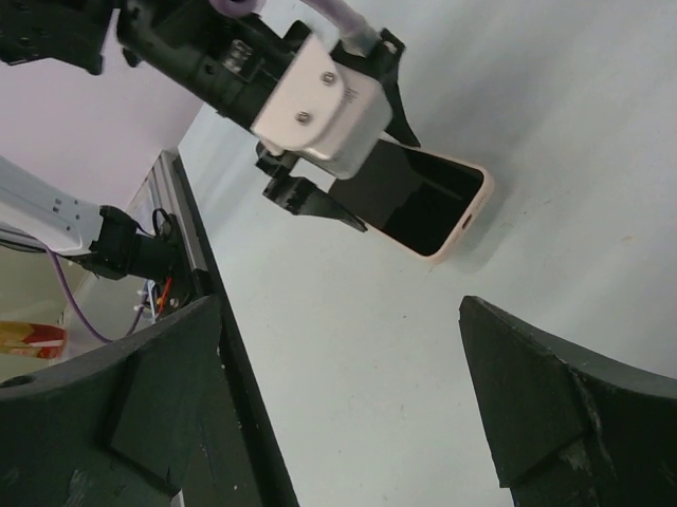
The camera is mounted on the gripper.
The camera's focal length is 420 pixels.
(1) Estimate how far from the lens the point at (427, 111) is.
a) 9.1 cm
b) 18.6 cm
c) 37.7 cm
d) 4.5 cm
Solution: c)
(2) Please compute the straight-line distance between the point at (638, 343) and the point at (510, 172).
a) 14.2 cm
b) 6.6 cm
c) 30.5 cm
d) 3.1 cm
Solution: a)
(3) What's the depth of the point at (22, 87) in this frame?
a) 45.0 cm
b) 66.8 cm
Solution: b)
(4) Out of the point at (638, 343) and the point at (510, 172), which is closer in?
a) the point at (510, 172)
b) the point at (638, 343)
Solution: b)
